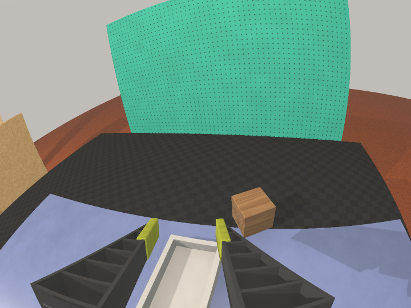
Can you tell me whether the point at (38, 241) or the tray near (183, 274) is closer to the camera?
The tray near (183, 274).
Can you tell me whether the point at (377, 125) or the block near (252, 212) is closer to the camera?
The block near (252, 212).
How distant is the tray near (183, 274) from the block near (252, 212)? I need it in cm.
10.1 centimetres.
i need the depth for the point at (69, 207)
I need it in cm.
28.6 centimetres.
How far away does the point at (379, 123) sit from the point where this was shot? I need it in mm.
1754 millimetres.
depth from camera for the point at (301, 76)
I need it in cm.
46.3 centimetres.
